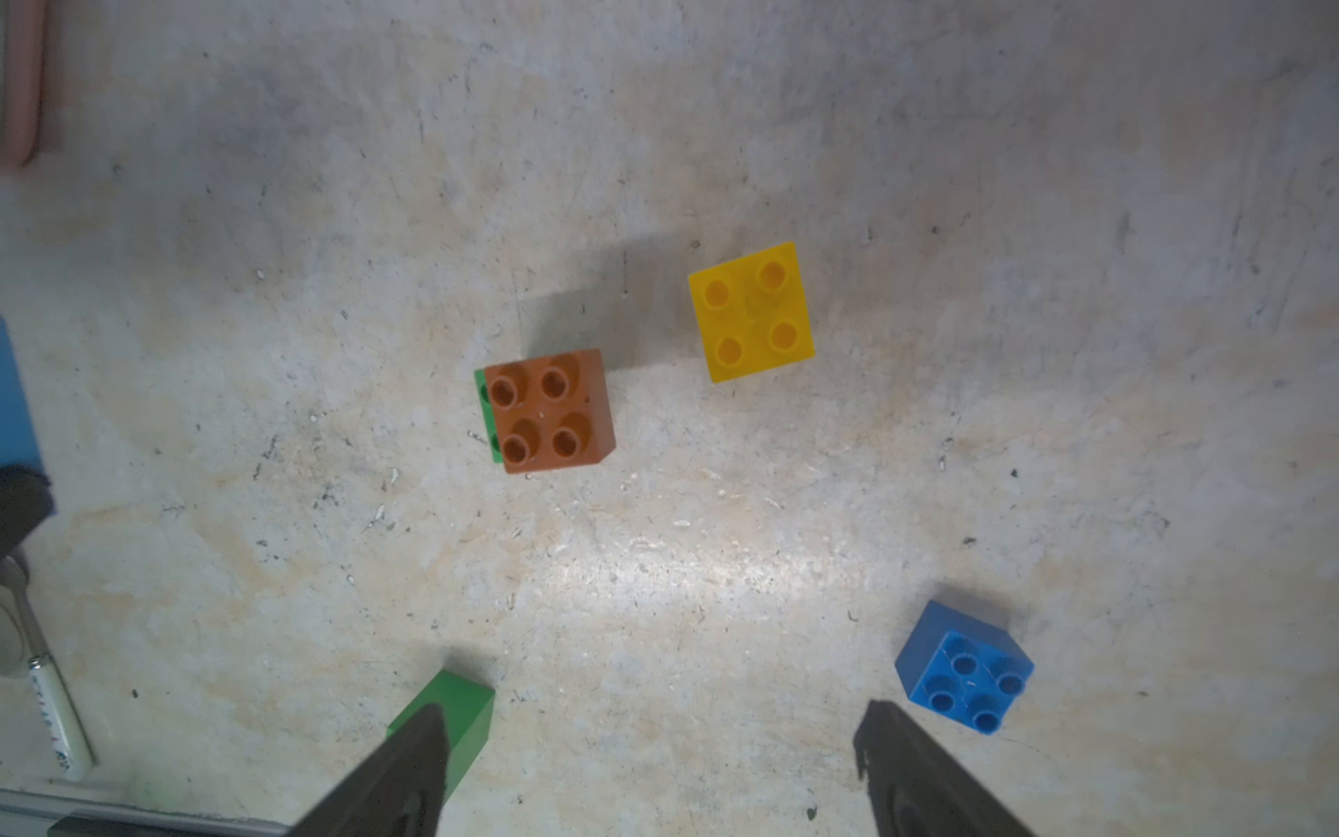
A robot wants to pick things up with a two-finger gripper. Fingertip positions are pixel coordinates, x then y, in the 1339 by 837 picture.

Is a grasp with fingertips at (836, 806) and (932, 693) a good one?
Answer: No

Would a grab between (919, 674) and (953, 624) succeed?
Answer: No

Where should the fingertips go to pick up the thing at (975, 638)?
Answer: [[871, 645], [1043, 671]]

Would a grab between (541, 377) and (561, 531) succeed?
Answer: No

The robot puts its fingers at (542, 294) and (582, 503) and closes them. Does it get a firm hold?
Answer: Yes

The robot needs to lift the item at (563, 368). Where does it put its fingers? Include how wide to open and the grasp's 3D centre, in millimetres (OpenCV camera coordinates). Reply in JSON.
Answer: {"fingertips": [[559, 325], [575, 473]], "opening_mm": 49, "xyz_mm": [-33, -14, 166]}

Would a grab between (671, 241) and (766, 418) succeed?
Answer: Yes

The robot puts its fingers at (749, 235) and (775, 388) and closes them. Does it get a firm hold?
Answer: Yes

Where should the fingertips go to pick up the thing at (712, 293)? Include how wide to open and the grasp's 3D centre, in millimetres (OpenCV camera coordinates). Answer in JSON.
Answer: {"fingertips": [[679, 337], [833, 294]], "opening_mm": 54, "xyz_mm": [32, -42, 165]}

